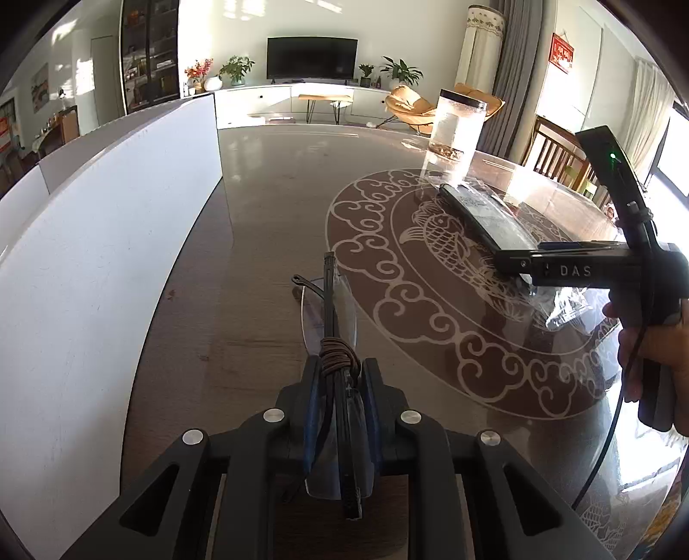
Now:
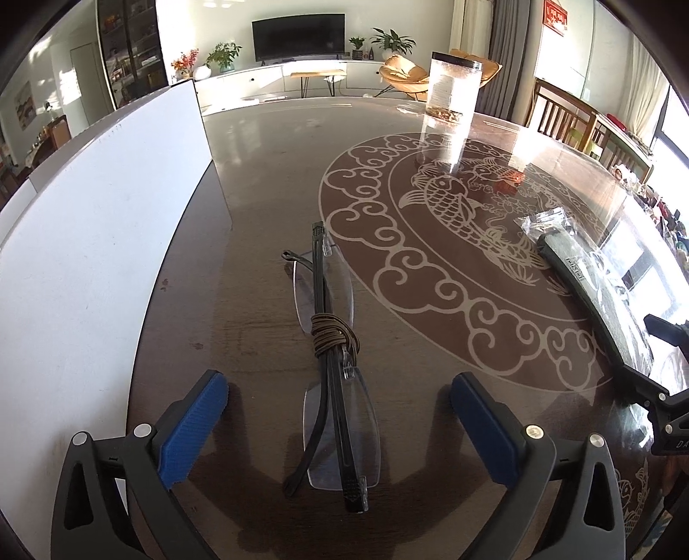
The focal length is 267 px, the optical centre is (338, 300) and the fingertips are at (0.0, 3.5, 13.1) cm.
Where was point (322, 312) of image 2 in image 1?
[331, 336]
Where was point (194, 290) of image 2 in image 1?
[201, 304]
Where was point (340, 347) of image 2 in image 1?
[345, 369]
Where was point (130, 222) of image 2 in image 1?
[145, 229]
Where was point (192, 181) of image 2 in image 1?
[203, 196]
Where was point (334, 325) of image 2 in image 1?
[341, 349]
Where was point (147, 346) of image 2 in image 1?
[151, 354]
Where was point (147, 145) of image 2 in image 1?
[166, 154]
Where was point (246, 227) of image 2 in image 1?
[251, 246]
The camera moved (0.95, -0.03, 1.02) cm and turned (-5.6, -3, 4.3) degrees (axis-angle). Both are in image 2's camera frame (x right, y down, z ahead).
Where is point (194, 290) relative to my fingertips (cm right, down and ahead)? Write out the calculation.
Match in image 1: (201, 304)
Lens distortion: too large to triangulate
Depth by eye ≈ 14.4 cm
Right of the camera ≈ -8.6 cm
Down from the camera ≈ -0.6 cm
Offset = (right, down, depth) − fingertips = (-8.6, -0.6, 14.4) − (0.0, 3.5, 13.1) = (-8.6, -4.1, 1.3) cm
Would closing now pinch that exact spot? no
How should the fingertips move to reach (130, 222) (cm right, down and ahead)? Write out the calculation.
Match in image 1: (145, 229)
Lens distortion: too large to triangulate
Depth by eye ≈ 11.6 cm
Right of the camera ≈ -12.2 cm
Down from the camera ≈ -4.5 cm
Offset = (right, down, depth) − fingertips = (-12.2, -4.5, 11.6) − (0.0, 3.5, 13.1) = (-12.2, -8.0, -1.5) cm
Would closing now pinch that exact spot? no
